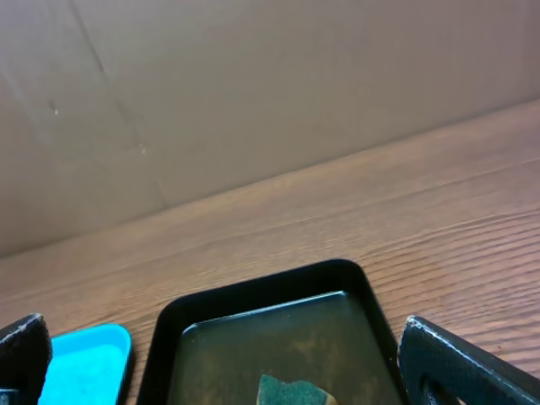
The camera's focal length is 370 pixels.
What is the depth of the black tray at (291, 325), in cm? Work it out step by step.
Physical span ≈ 19.2 cm
Opposite edges: (154, 332), (390, 331)
Span in pixels = sqrt((390 - 154)^2 + (332 - 331)^2) = 236 px
Distance = focal length * physical span / span in pixels = 370 * 19.2 / 236 = 30.1 cm
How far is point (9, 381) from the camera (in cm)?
7.9
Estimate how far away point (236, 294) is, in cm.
34.5
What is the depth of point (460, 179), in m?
0.441
